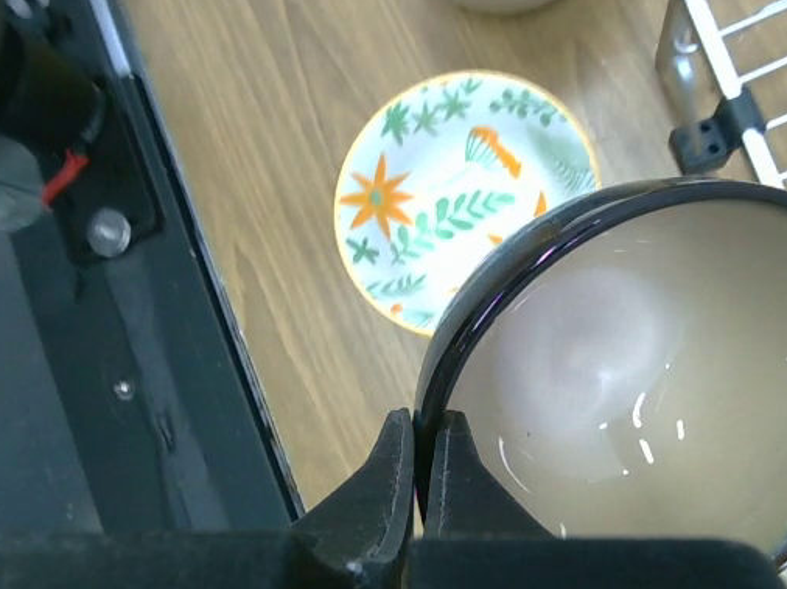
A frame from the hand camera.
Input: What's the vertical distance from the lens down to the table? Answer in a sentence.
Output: The camera is at 13.0 inches.
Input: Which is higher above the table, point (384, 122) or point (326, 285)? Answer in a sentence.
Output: It's point (384, 122).
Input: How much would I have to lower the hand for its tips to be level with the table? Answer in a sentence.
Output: The tips are 7.3 inches up.
